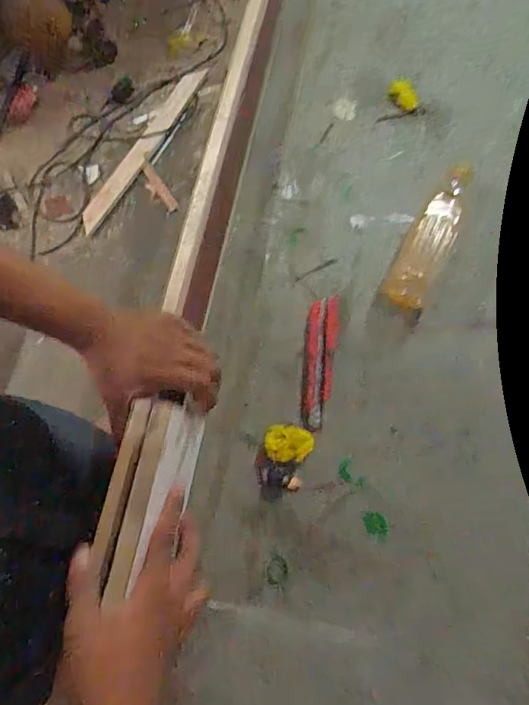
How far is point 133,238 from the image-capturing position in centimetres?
161.4

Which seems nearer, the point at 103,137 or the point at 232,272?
the point at 232,272

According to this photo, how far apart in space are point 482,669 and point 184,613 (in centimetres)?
29.0

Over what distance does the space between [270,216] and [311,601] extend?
436 millimetres

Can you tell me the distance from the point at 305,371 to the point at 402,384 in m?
0.112

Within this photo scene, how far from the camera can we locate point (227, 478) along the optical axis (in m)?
0.443

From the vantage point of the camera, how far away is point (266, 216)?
1.826 ft

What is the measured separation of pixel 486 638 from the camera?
0.423 m

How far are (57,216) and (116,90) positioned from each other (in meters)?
0.702

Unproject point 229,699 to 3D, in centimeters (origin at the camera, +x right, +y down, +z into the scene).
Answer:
(-3.3, 32.0, 40.4)

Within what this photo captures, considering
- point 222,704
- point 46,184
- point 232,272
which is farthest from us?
point 46,184

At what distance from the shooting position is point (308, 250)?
54.2 centimetres

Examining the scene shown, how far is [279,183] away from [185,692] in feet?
1.840

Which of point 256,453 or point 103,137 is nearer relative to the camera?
point 256,453

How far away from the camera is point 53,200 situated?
1500mm

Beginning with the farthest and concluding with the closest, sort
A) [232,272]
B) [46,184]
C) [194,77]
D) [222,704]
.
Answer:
[194,77]
[46,184]
[232,272]
[222,704]

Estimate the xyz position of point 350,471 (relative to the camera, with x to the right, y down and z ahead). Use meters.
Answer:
(0.091, 0.125, 0.462)

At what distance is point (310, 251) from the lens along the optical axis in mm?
542

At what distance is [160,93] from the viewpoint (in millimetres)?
1751

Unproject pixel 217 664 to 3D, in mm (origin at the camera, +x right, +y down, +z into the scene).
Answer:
(-43, 290, 407)

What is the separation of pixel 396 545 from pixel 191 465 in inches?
8.84

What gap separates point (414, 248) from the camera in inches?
19.92

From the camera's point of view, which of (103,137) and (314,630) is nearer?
(314,630)
